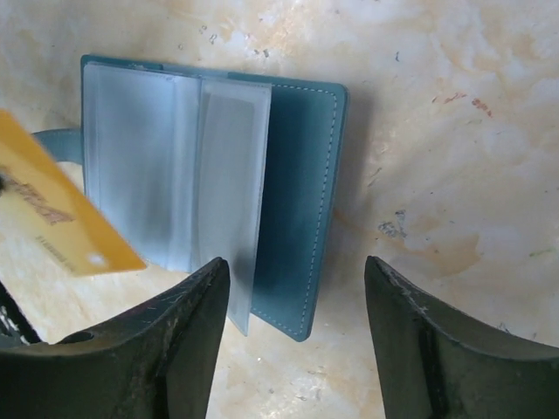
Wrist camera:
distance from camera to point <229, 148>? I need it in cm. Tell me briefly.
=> In camera coordinates, point <229, 148> has a depth of 15.0 centimeters.
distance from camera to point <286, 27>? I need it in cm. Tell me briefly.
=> In camera coordinates, point <286, 27> has a depth of 15.4 centimeters.
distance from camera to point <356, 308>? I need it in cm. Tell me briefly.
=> In camera coordinates, point <356, 308> has a depth of 16.4 centimeters.
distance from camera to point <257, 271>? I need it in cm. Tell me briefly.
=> In camera coordinates, point <257, 271> has a depth of 15.9 centimeters.
